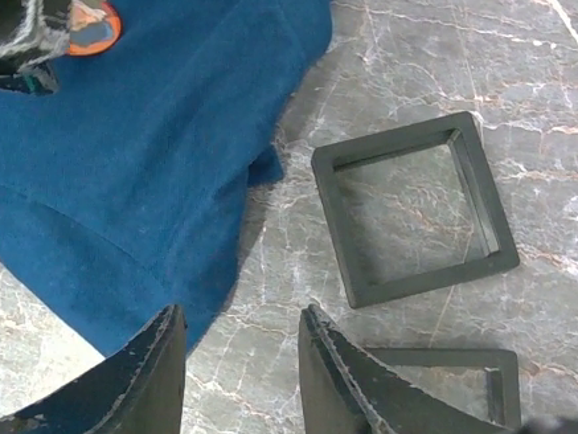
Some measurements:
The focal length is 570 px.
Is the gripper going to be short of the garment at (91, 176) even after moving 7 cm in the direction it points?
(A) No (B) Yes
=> (B)
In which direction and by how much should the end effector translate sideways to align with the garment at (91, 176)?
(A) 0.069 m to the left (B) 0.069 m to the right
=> (A)
